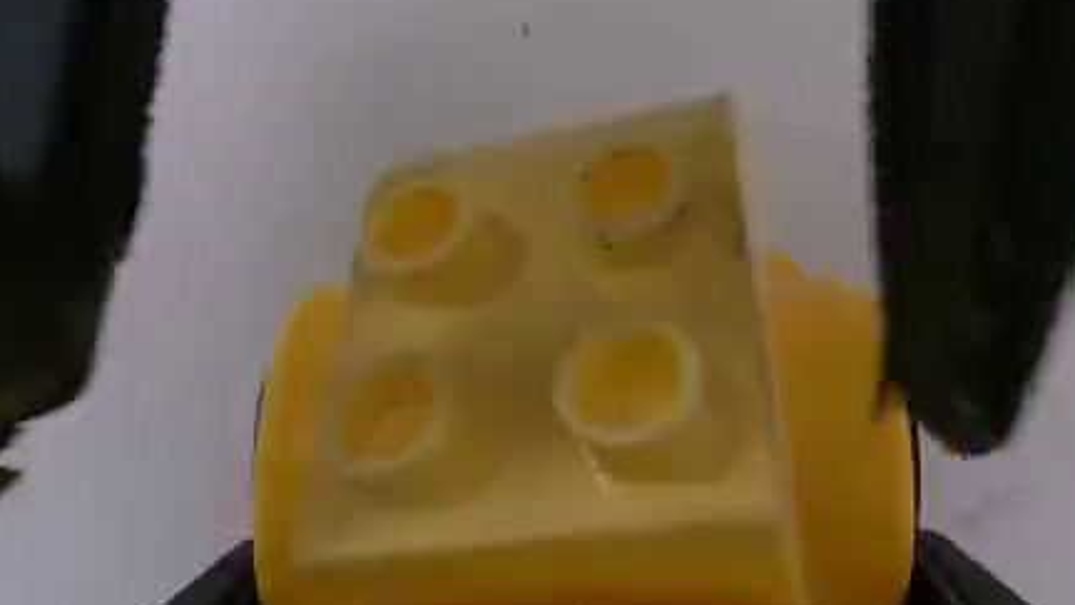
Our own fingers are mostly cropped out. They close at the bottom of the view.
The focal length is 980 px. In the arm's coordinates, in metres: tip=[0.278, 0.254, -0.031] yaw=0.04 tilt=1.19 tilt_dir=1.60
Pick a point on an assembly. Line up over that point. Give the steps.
Assembly: pixel (548, 374)
Spot straight below the gripper: (602, 591)
Offset right in the picture: about -0.004 m
Offset up in the picture: about 0.002 m
Picture right, in the arm's axes = (cos(yaw), sin(yaw)) = (cos(0.04), sin(0.04)) = (0.999, 0.040)
Picture up, in the arm's axes = (-sin(yaw), cos(yaw)) = (-0.040, 0.999)
Move = offset right * picture right + offset up * picture up = -0.004 * (0.999, 0.040) + 0.002 * (-0.040, 0.999) = (-0.004, 0.002) m
Target = tip + move = (0.278, 0.254) + (-0.004, 0.002) = (0.274, 0.256) m
Distance to move = sqrt((-0.004)^2 + 0.002^2) = 0.004 m
Lined up before moving (within 0.02 m)? 0.004 < 0.02, so yes
